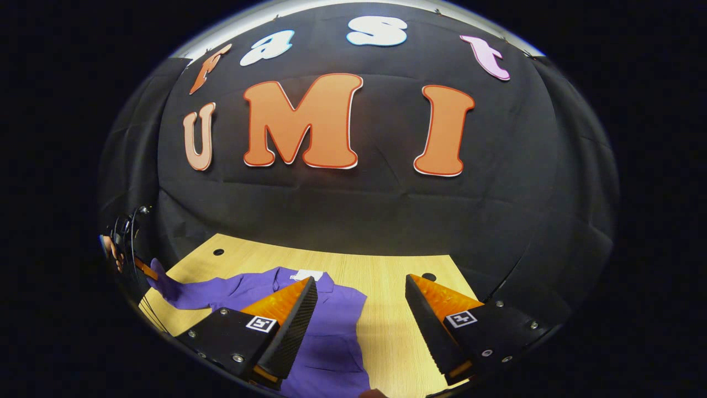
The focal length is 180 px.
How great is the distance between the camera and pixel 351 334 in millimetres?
304

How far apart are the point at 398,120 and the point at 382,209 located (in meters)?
0.297

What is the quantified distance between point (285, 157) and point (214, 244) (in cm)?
59.1

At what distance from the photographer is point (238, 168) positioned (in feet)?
1.572

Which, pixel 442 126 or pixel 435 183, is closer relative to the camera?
pixel 442 126

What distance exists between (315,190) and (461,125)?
47.7 centimetres

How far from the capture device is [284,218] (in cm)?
57.9

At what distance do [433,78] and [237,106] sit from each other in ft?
1.856

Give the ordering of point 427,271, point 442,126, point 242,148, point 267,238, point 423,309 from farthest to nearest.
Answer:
point 267,238 → point 427,271 → point 242,148 → point 442,126 → point 423,309

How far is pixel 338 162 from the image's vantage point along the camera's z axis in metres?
0.455

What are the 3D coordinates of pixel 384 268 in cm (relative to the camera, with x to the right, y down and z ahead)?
(10.5, 25.9, 58.6)

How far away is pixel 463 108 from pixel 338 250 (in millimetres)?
682

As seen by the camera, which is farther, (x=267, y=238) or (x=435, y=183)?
(x=267, y=238)

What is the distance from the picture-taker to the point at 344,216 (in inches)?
22.07

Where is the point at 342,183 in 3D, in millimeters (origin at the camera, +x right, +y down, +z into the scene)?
(-33, -67, 493)

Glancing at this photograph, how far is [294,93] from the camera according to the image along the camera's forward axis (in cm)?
35.5

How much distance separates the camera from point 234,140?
0.425m

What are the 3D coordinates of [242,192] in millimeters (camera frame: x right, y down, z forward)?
(-391, -49, 528)

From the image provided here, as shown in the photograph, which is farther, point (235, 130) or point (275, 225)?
point (275, 225)

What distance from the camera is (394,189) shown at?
0.497 meters

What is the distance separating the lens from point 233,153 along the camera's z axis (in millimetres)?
450

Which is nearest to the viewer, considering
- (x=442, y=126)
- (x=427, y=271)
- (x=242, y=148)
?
(x=442, y=126)

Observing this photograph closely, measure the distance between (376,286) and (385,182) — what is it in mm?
356
